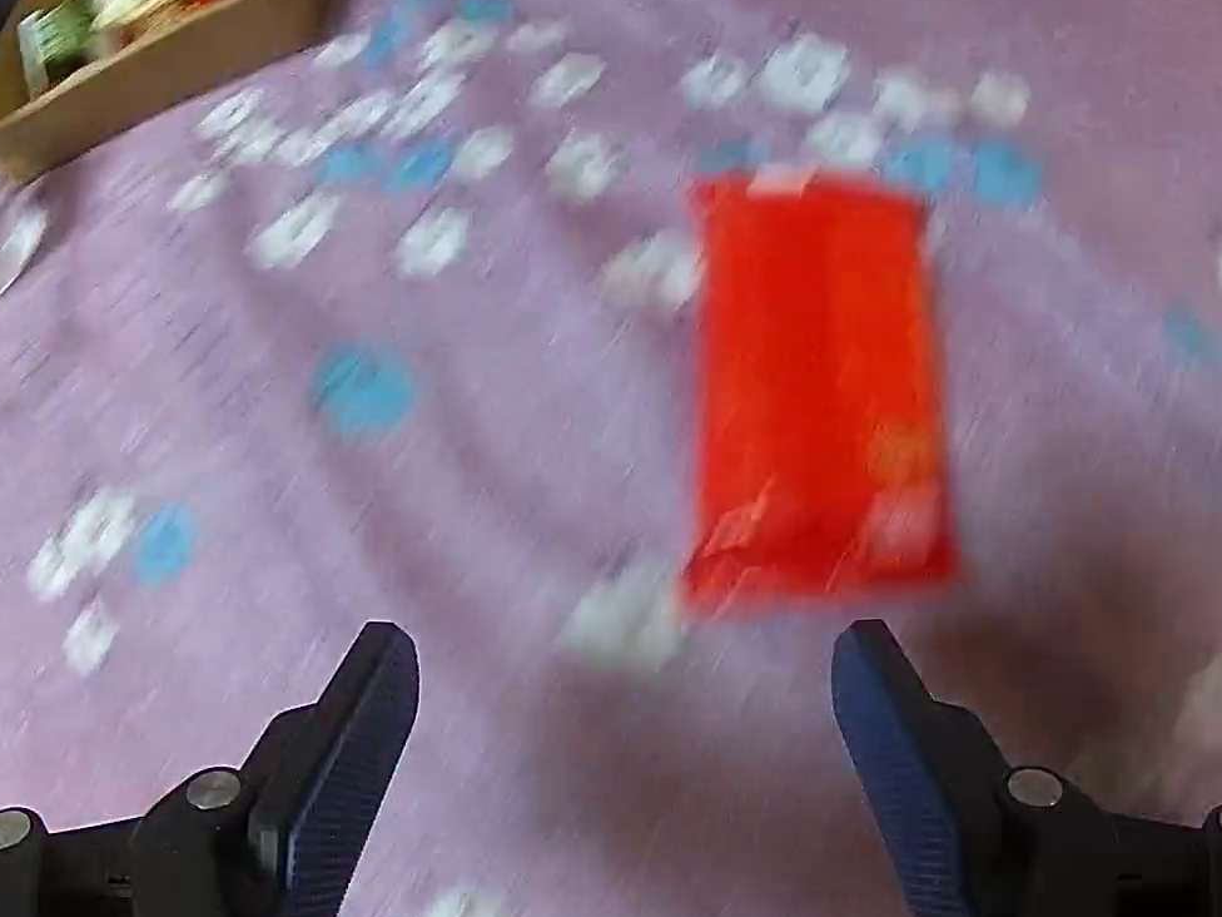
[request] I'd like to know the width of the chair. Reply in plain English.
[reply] This image doesn't seem to have a chair in it.
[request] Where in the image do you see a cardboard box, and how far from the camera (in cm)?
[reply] (x=162, y=49), 24.3 centimetres
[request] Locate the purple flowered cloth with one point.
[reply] (x=536, y=424)
